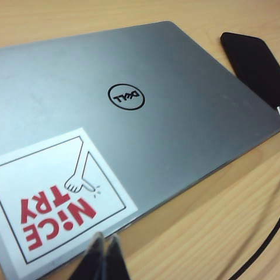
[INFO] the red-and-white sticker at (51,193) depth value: 7.8 inches
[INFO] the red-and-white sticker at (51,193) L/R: left
